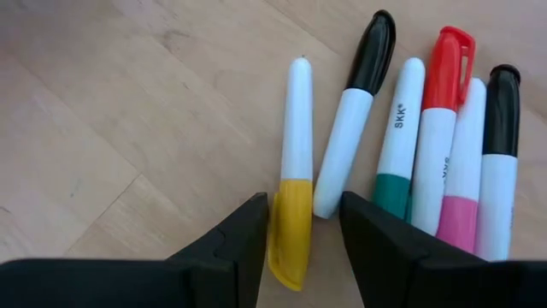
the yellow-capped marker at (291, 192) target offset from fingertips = left by 0 centimeters, up by 1 centimeter, back by 1 centimeter
